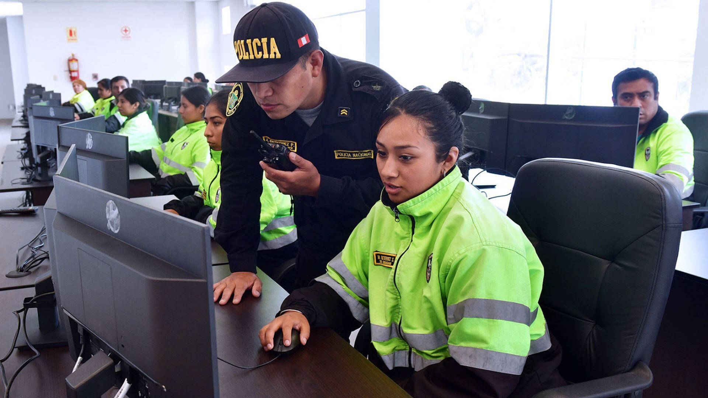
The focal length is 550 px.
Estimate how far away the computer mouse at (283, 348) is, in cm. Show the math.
Edges: (273, 342), (300, 342)
True span: about 5.3 cm
Apparent span = 300 - 273 = 27 px
Depth = focal length * true span / apparent span = 550 * 5.3 / 27 = 108.0 cm
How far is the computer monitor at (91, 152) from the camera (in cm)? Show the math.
Edges: (101, 116), (101, 189)
True span: about 19.7 cm
Apparent span = 189 - 116 = 73 px
Depth = focal length * true span / apparent span = 550 * 19.7 / 73 = 148.4 cm
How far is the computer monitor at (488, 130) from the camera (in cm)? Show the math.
Edges: (486, 100), (482, 168)
True span: about 32.9 cm
Apparent span = sqrt((486 - 482)^2 + (168 - 100)^2) = 68 px
Depth = focal length * true span / apparent span = 550 * 32.9 / 68 = 266.1 cm
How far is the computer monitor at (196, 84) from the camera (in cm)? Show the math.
Edges: (181, 85), (208, 85)
True span: about 38.8 cm
Apparent span = 208 - 181 = 27 px
Depth = focal length * true span / apparent span = 550 * 38.8 / 27 = 790.4 cm
